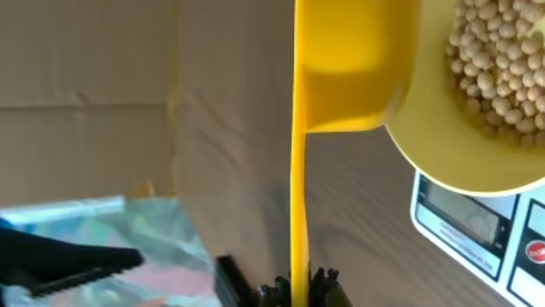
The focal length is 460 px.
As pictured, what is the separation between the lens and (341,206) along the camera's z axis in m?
0.40

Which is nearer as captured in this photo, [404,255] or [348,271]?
[404,255]

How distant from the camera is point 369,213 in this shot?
1.186 feet

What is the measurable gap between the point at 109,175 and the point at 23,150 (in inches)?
6.54

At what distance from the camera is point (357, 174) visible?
0.37m

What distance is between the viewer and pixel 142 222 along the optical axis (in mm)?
1027

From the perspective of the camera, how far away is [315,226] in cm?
44.2

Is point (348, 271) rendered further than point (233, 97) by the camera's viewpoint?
No

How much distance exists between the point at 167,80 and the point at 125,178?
228 millimetres

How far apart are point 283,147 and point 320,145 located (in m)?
0.08

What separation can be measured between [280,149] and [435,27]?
0.992 feet

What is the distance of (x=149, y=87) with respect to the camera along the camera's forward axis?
912 mm

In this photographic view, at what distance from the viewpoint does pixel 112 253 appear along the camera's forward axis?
0.25m

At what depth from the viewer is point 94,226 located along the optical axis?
985mm

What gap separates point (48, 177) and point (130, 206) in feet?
0.58

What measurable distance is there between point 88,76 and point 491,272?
799mm

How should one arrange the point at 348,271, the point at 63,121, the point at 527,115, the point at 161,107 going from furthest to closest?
the point at 161,107 > the point at 63,121 > the point at 348,271 > the point at 527,115

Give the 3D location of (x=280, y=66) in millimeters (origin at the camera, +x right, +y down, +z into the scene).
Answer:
(10, -93, 487)

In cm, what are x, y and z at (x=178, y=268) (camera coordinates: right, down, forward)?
(-22.7, 28.0, 111.4)

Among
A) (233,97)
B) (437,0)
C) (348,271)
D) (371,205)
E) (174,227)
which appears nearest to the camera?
(437,0)

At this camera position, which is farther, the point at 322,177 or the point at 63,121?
the point at 63,121

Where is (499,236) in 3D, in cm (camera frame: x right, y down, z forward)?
(11.8, 4.3, 23.0)

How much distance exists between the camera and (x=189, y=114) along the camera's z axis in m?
0.84
